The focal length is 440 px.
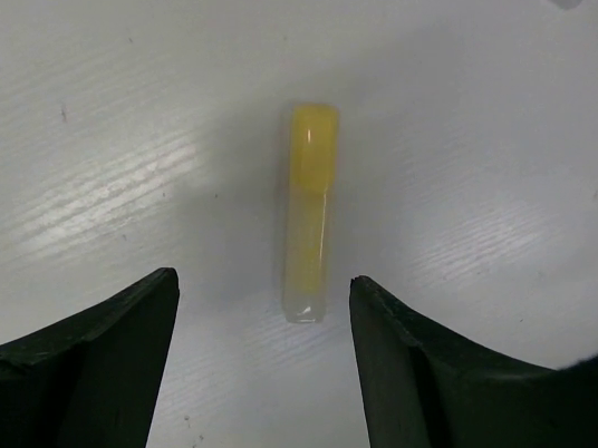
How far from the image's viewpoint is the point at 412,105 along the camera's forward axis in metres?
0.245

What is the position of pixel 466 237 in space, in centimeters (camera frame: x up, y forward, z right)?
(-0.8, 26.3, 9.9)

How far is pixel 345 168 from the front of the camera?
24.5 cm

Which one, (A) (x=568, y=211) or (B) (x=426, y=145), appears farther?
(A) (x=568, y=211)

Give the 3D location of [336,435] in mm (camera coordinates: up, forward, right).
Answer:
(-131, 269, 23)

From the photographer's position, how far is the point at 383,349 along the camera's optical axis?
0.098 metres

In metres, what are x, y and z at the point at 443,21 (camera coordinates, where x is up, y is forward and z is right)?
(0.110, 0.241, 0.078)

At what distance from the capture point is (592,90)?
10.31 inches

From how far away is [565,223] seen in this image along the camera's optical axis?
0.272 metres

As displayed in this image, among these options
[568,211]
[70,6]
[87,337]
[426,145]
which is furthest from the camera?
[568,211]

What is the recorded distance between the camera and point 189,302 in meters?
0.241

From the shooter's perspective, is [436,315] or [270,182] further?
[436,315]

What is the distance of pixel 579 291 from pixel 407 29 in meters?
0.194

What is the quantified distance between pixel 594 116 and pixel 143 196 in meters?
0.263

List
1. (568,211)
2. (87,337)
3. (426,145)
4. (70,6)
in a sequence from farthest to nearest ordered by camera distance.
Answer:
(568,211), (426,145), (70,6), (87,337)

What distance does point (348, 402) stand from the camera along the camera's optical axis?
0.875 ft

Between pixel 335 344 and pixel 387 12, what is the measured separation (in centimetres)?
18.7

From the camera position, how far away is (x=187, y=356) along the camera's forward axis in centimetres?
24.6

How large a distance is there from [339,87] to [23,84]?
16.1 centimetres

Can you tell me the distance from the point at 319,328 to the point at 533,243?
14.0 cm

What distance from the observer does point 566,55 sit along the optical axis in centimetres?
25.6

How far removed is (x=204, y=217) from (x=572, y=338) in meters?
0.245

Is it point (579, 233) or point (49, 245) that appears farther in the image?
point (579, 233)
